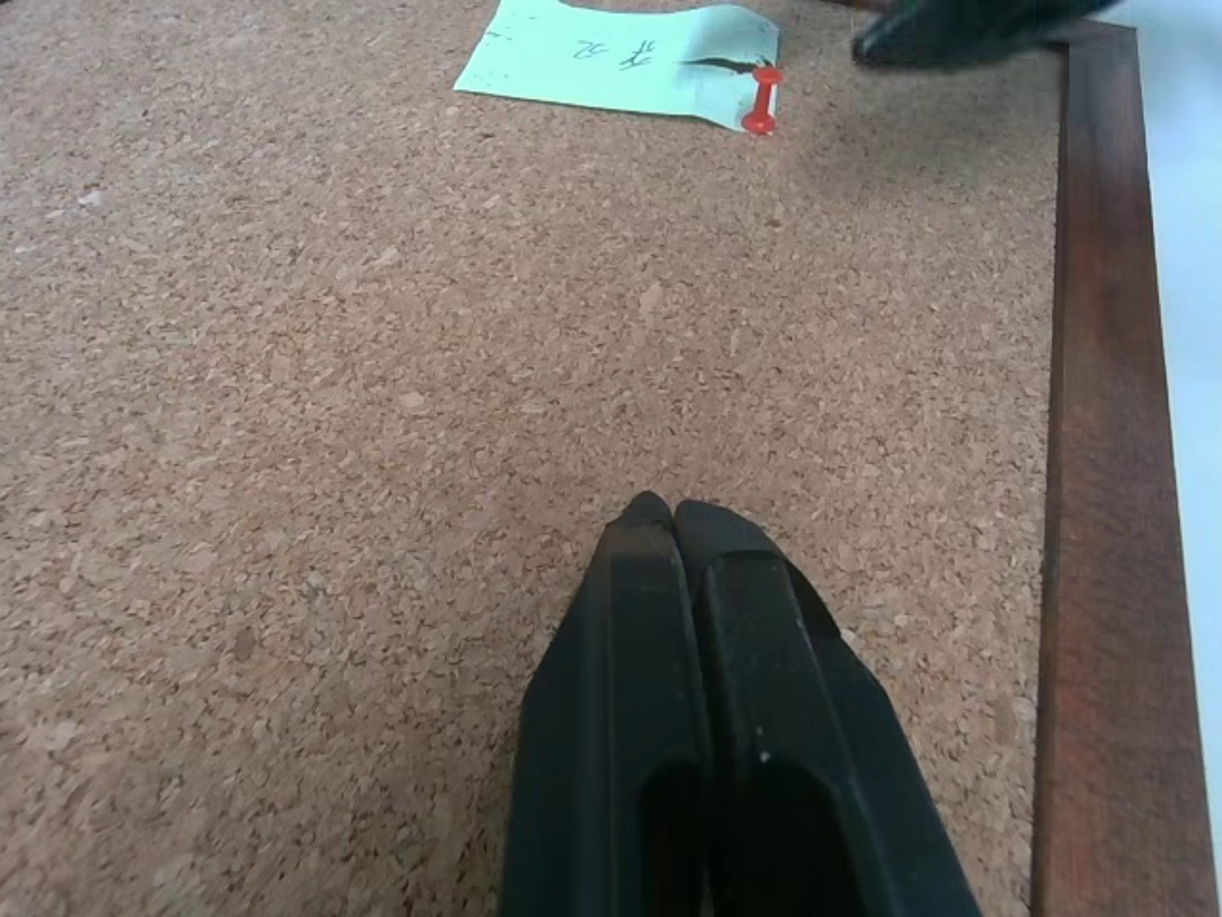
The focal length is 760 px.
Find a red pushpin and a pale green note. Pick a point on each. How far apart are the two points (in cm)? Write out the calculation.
Red pushpin: at (757, 123), depth ≈ 17.3 cm
Pale green note: at (545, 48), depth ≈ 18.9 cm
Gap in the image plane ≈ 5.7 cm
Depth gap = 18.9 - 17.3 = 1.6 cm
Total distance = √(gap in the image plane² + depth gap²) = √(5.7² + 1.6²) = 5.9 cm
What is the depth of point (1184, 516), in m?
0.116
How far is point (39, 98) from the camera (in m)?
0.164
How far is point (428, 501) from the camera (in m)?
0.108
